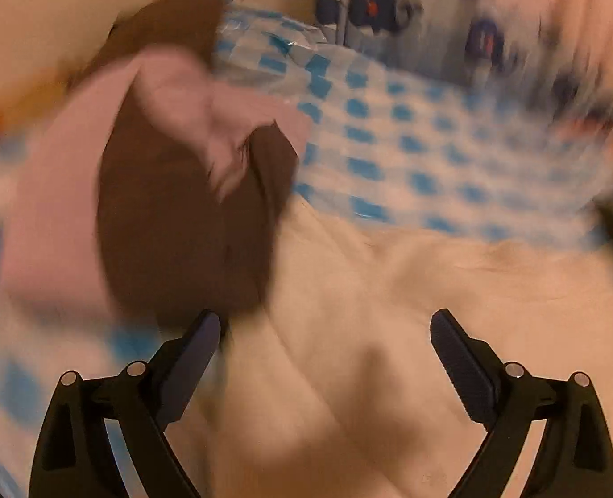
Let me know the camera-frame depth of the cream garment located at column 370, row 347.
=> 182 mm
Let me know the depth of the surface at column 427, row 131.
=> 528 mm
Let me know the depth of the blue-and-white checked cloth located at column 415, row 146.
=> 496 mm
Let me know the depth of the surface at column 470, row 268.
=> 255 mm
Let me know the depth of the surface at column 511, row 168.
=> 503 mm
